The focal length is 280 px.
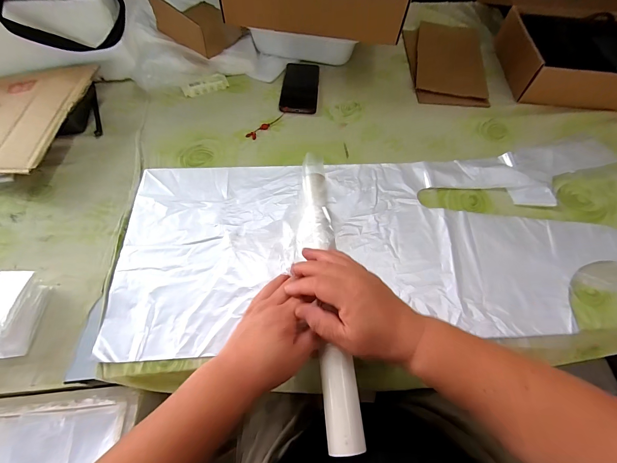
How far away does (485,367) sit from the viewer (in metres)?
0.252

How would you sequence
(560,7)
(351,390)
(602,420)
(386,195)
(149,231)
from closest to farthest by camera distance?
(602,420) → (351,390) → (149,231) → (386,195) → (560,7)

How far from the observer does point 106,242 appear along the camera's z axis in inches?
16.86

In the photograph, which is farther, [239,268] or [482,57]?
[482,57]

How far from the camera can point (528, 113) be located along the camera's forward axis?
57.9 centimetres

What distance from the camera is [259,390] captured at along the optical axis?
0.295 m

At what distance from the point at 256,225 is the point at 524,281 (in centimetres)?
40.6

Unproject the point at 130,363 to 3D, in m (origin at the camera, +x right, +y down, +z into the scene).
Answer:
(-0.221, 0.164, 0.351)

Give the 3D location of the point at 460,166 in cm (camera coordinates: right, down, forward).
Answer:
(27.5, -11.8, 51.1)

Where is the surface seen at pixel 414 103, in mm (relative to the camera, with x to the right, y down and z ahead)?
(227, -273, 602)

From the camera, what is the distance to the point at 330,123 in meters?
0.565

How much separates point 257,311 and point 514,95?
2.311ft

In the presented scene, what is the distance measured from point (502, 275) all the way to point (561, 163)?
0.925 feet

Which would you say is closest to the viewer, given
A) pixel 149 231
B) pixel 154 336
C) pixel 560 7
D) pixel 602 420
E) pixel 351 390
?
pixel 602 420

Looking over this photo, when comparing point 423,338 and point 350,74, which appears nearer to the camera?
point 423,338

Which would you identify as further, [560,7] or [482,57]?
[560,7]

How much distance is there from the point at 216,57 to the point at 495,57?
65.7 cm

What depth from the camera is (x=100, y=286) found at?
15.57 inches

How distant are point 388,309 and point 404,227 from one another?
200mm

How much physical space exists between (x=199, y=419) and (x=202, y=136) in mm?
462

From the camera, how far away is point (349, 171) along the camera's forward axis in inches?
20.07

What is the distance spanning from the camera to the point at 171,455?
0.258 m

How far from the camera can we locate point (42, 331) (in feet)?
1.204
